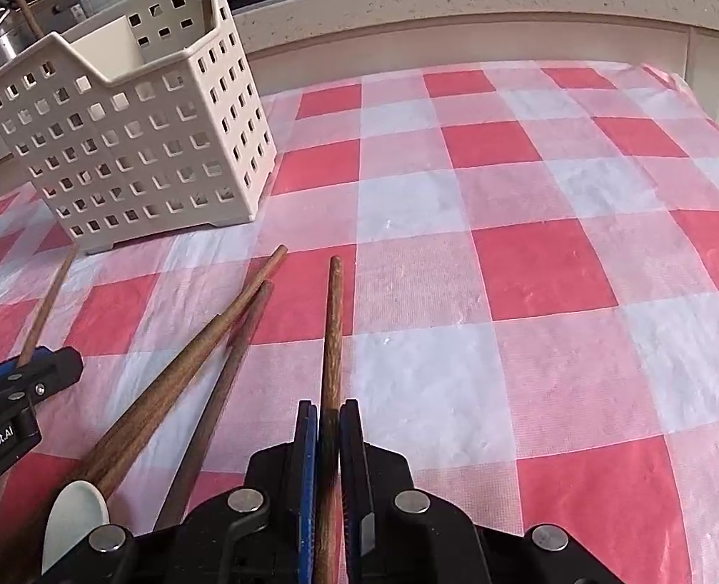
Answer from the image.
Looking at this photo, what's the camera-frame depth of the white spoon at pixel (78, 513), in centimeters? 11.8 cm.
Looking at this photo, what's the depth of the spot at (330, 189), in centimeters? 25.6 cm.
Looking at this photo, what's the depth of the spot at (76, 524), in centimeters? 11.6 cm.
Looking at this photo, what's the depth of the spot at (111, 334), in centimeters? 20.6 cm.
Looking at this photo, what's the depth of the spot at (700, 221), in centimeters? 18.2 cm.
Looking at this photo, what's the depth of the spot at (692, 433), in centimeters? 11.6 cm.
